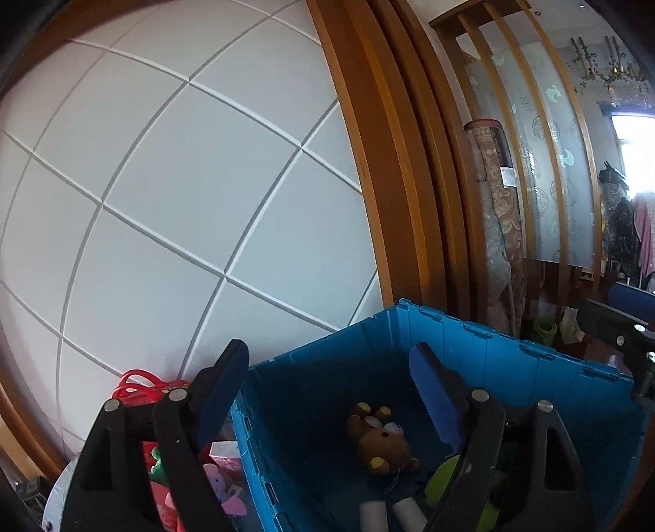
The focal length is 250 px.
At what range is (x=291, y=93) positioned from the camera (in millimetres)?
613

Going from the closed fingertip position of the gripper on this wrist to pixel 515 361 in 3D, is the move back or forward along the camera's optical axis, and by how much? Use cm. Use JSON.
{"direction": "forward", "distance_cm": 16.2}

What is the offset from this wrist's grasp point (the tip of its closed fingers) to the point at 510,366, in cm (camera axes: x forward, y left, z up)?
(17.0, -29.0, -10.6)

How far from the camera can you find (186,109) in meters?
0.498

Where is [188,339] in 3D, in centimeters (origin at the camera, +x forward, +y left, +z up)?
(60.3, 38.0, -16.9)

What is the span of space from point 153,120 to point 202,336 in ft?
2.057

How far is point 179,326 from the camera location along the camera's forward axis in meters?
0.589

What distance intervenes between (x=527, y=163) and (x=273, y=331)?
1410 mm

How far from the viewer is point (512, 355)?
0.297 meters

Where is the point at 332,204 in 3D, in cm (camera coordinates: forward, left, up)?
(72.7, -1.7, 21.7)

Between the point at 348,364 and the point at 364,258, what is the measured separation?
38.4 centimetres

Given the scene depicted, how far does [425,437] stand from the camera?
46.6 cm

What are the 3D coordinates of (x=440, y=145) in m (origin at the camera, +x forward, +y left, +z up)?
(0.688, -0.376, 0.434)

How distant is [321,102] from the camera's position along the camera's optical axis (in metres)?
0.657

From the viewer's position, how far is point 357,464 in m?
0.445

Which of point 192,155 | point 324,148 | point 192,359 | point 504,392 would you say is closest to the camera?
point 504,392

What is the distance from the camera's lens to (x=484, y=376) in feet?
1.149

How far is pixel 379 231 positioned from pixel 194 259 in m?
0.506

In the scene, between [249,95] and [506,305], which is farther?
[506,305]

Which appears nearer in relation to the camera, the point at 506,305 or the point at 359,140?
the point at 359,140

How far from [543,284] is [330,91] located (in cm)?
146.6

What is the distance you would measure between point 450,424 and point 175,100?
0.827 metres

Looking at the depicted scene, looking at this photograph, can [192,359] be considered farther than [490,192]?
No

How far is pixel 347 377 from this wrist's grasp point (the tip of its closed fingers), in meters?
0.426

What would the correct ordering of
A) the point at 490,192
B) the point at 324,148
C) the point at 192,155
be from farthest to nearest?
the point at 490,192, the point at 324,148, the point at 192,155

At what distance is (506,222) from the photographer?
894mm

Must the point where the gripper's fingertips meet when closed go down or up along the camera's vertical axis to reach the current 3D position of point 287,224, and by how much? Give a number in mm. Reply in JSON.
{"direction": "up", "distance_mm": 180}
